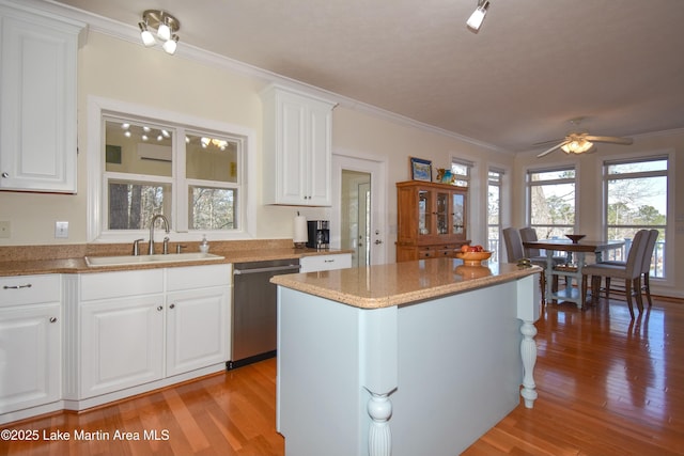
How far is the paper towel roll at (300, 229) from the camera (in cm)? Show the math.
Endpoints: (298, 212), (297, 246)
Real span ≈ 33.5 cm
Span in pixels = √((298 - 297)² + (246 - 212)²) = 34 px
Focal length ≈ 350 px
Distance from the camera = focal length · real span / span in pixels = 350 · 33.5 / 34 = 344.9 cm
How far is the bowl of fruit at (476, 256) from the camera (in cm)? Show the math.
Endpoints: (457, 253), (491, 256)
Real span ≈ 20.9 cm
Span in pixels = √((491 - 457)² + (256 - 253)²) = 34 px
Distance from the camera = focal length · real span / span in pixels = 350 · 20.9 / 34 = 215.1 cm
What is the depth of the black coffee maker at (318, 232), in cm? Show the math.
Endpoints: (318, 219), (318, 249)
Real span ≈ 29.9 cm
Span in pixels = 249 - 219 = 30 px
Distance from the camera = focal length · real span / span in pixels = 350 · 29.9 / 30 = 348.8 cm
